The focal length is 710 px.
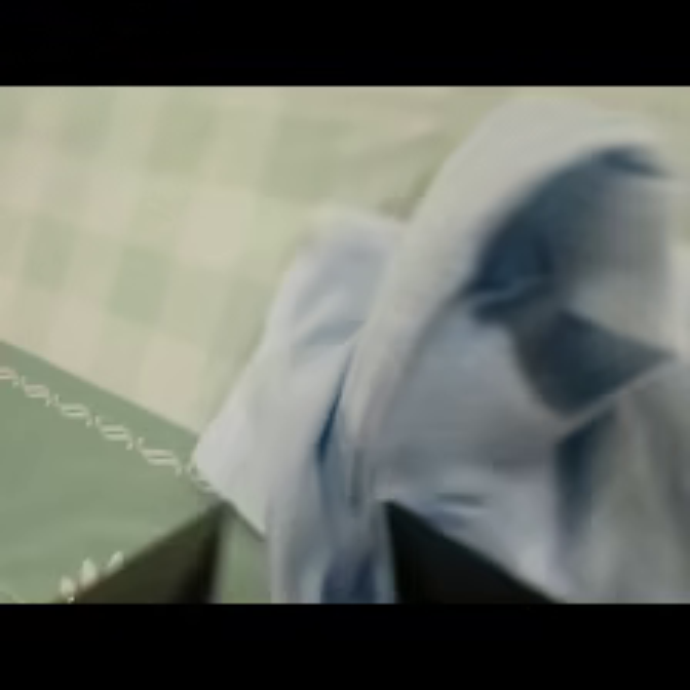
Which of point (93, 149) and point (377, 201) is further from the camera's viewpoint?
point (93, 149)

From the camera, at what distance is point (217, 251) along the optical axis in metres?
0.348

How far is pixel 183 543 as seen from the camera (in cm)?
16.2

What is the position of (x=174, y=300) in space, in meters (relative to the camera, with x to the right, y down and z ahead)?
(-0.064, -0.043, 0.363)

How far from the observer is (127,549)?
1.189ft

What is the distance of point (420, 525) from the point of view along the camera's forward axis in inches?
6.91

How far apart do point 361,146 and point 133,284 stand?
0.486ft

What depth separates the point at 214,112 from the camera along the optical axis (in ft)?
1.178

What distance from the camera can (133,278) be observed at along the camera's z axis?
382 mm

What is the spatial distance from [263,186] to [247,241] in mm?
27

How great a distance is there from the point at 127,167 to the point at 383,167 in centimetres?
16.5

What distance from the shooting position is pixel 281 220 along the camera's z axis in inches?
12.83

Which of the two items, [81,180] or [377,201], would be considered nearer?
[377,201]

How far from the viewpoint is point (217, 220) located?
35.0cm

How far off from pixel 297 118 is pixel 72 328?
0.179 meters

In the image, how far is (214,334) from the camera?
0.344m

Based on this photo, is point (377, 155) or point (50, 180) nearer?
point (377, 155)

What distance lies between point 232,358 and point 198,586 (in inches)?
7.28

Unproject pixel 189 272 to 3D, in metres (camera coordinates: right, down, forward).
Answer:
(-0.056, -0.057, 0.358)

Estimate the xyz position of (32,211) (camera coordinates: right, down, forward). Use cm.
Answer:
(-16.7, -10.8, 44.3)

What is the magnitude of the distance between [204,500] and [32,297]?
0.188 m
